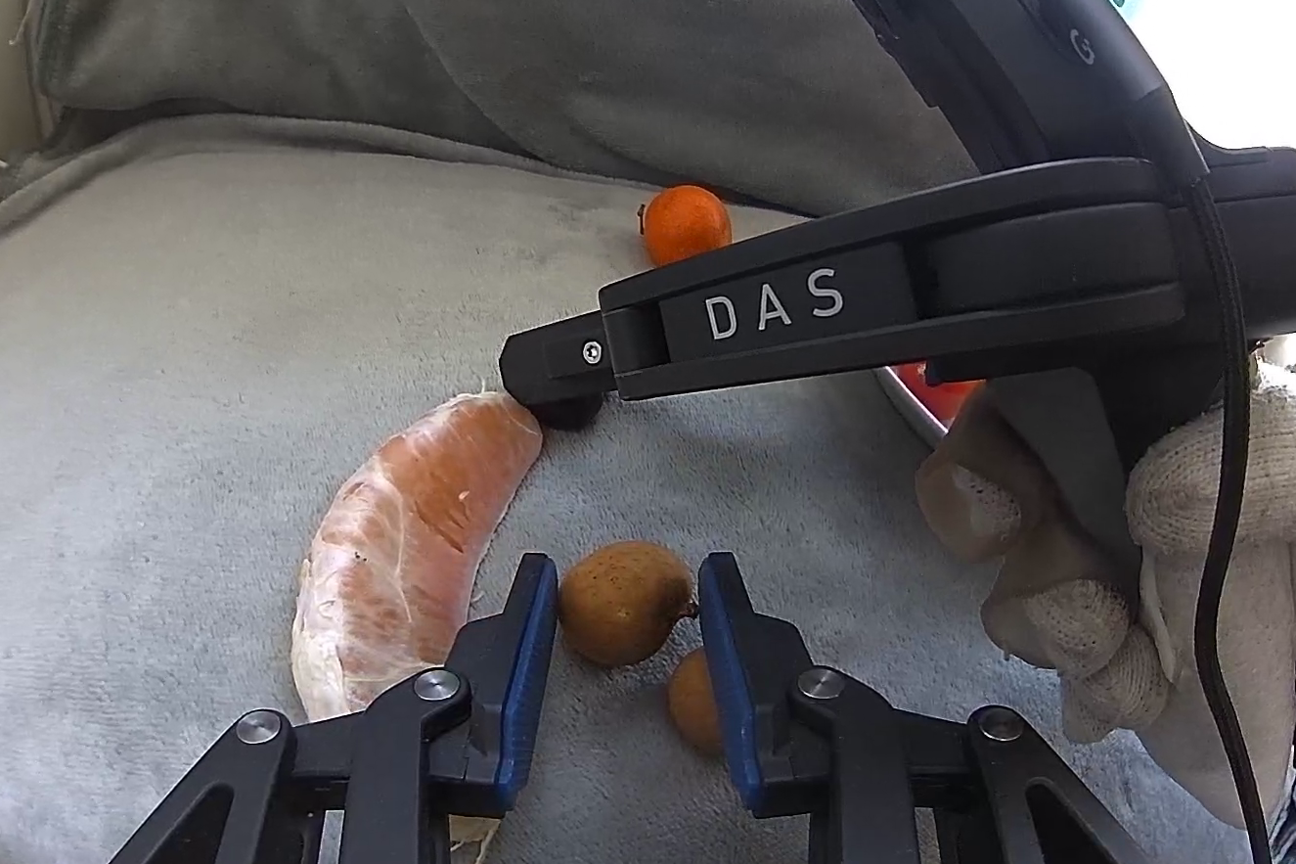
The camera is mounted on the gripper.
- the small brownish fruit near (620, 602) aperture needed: 3 centimeters
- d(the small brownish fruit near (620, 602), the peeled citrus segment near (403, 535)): 5 centimeters
